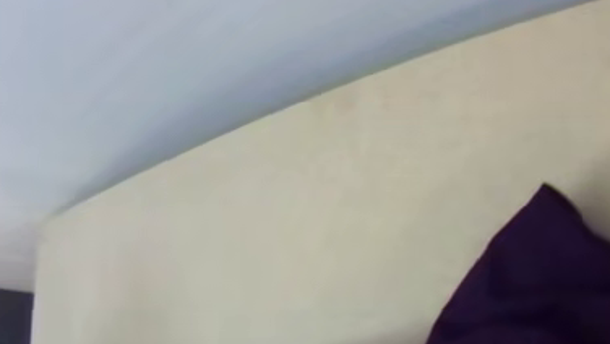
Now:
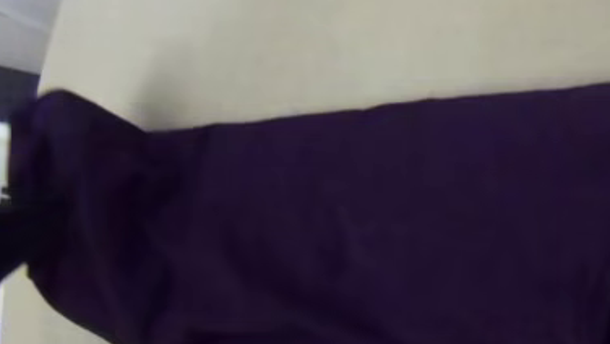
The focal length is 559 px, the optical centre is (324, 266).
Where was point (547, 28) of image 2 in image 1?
[351, 305]
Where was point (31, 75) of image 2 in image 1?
[25, 305]
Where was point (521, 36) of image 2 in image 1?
[337, 313]
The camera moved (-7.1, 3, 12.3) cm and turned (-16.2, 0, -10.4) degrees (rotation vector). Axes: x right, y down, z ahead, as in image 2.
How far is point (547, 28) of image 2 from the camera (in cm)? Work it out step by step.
Match in image 1: (351, 305)
Lens distortion: too large to triangulate
Estimated depth ≈ 20.0 cm
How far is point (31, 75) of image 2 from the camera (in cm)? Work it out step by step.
Match in image 1: (25, 305)
Lens distortion: too large to triangulate
Estimated depth ≈ 140.8 cm
